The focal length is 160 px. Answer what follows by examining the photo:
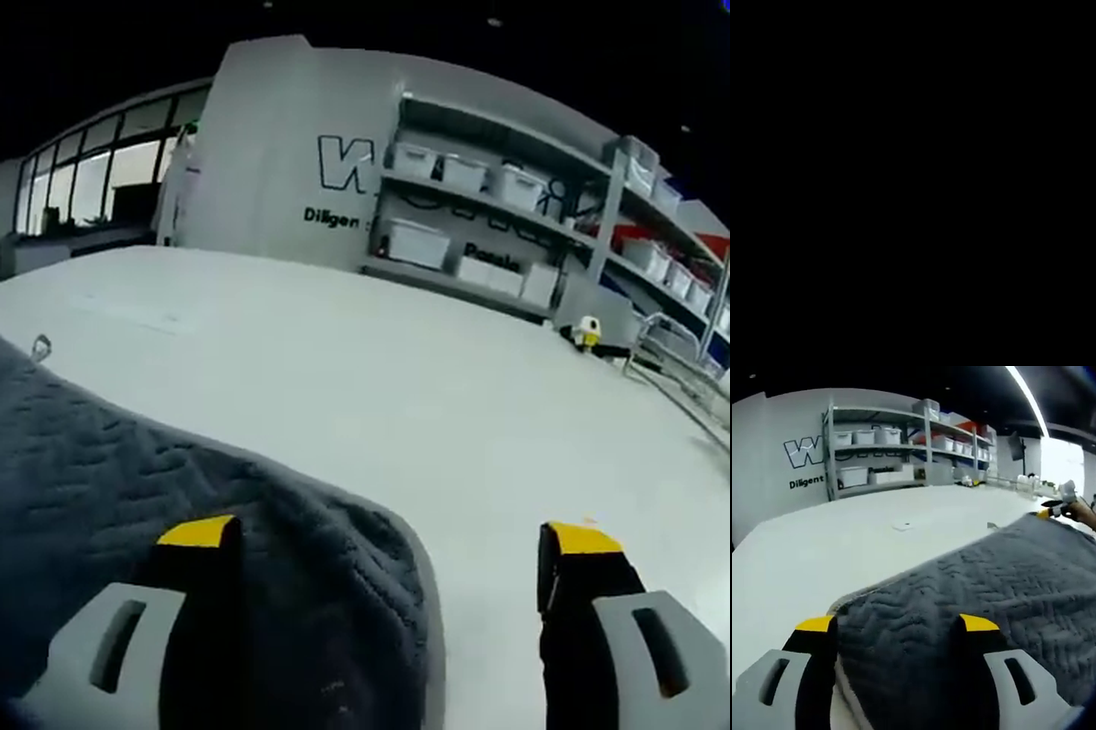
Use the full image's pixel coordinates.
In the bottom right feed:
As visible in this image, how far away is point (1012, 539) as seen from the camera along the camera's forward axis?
10.77 inches

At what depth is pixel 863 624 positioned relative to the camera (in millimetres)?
99

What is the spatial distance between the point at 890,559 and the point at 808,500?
2384mm

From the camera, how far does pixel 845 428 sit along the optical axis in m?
1.835

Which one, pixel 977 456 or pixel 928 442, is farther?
pixel 977 456

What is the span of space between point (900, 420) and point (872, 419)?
501 mm

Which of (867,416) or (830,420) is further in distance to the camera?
(867,416)

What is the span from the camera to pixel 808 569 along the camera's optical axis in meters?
0.199

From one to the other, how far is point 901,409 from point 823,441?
1.678 m

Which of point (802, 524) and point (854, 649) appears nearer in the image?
point (854, 649)

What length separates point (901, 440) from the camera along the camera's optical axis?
2552 mm

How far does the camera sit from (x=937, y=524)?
0.360 metres

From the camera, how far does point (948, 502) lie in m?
0.586

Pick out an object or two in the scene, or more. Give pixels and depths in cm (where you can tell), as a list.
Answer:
- white table [801,564]: 20.9 cm
- dark grey towel [1006,594]

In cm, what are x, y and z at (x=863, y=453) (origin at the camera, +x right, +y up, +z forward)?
(-78.1, 156.1, 220.1)

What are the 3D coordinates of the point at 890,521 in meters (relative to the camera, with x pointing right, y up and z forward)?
(-0.057, 0.065, 0.382)

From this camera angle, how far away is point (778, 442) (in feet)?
4.111

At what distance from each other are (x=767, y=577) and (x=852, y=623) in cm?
19.7
